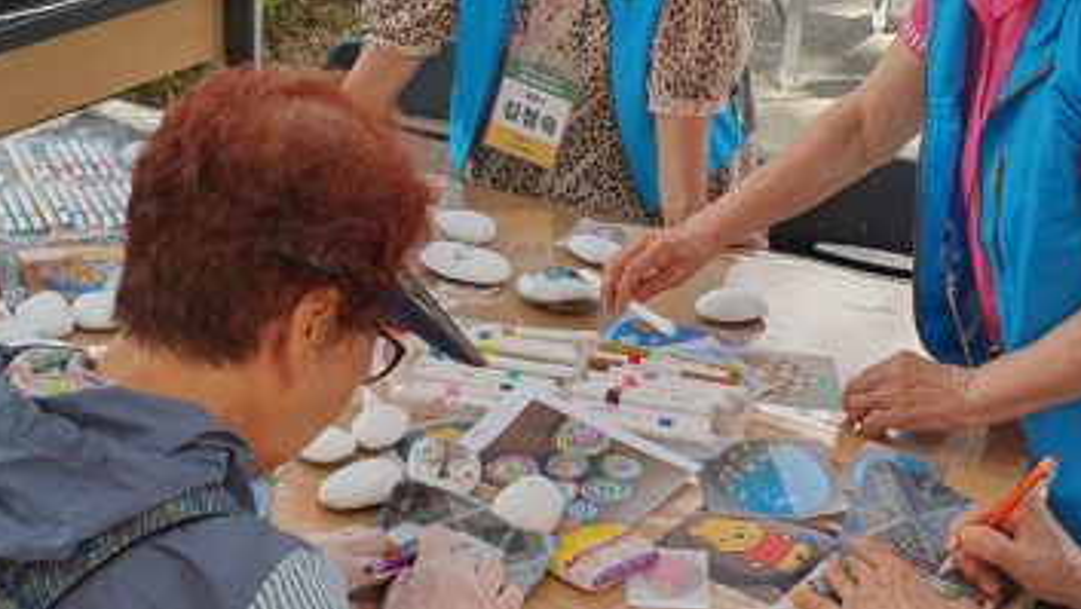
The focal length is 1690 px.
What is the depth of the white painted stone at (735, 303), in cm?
240.8
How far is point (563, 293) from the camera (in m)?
2.422
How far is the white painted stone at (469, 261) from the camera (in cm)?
250.1
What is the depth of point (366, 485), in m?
1.893
